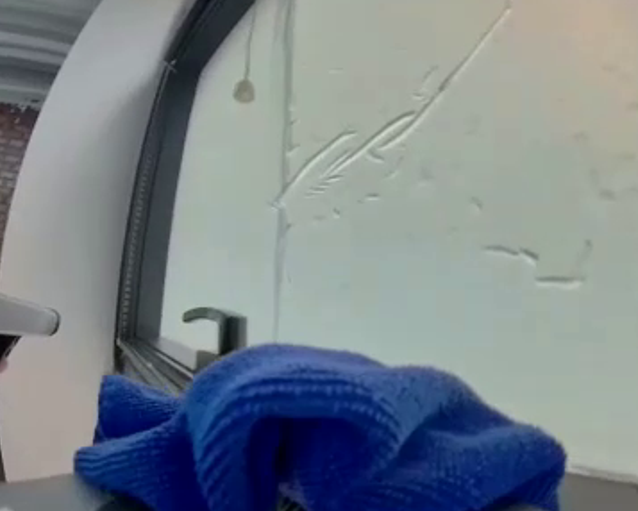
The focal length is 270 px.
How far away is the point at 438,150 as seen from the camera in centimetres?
17.3

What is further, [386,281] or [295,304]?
[295,304]

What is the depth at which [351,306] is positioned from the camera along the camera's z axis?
19.1cm

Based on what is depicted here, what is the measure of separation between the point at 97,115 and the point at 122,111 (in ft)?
0.23

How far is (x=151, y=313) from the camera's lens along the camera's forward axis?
0.49 metres

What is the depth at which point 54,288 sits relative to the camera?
41.9 cm

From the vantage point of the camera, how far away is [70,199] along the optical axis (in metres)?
0.47

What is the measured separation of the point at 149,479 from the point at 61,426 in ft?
2.27

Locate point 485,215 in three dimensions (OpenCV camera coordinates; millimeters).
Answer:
(91, -24, 145)

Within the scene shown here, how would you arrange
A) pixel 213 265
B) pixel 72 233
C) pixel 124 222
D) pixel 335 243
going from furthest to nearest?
pixel 124 222, pixel 72 233, pixel 213 265, pixel 335 243

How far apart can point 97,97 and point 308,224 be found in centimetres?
75.1

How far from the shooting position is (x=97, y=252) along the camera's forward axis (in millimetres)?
504

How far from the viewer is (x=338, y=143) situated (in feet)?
0.78

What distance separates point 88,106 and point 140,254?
0.45 metres

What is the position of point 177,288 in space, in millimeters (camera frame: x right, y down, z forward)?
(-262, 55, 456)

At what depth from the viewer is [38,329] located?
0.443ft

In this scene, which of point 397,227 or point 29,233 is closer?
point 397,227
